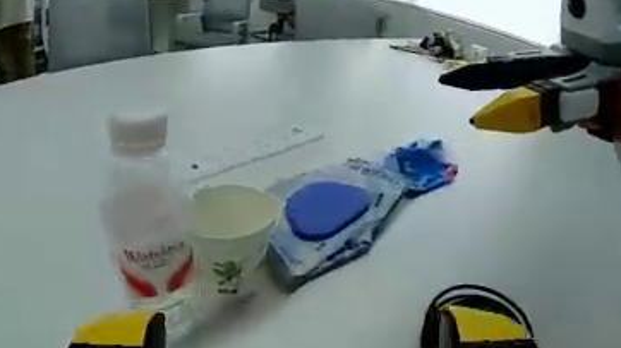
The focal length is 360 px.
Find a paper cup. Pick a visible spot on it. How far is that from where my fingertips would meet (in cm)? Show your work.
Where the fingertips would meet: at (295, 294), depth ≈ 12.4 cm
Paper cup: at (232, 215), depth ≈ 26.3 cm
Forward = object depth - fingertip depth = 26.3 - 12.4 = 13.9 cm
Right of the fingertips ≈ -5.0 cm
Down from the fingertips ≈ -0.6 cm
Total distance = sqrt(forward^2 + right^2 + down^2) = sqrt(13.9^2 + (-5.0)^2 + (-0.6)^2) = 14.8 cm
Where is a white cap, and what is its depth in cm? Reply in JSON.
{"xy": [132, 132], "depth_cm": 16.2}
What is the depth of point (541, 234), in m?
0.416
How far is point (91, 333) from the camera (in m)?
0.079
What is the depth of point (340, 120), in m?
0.660
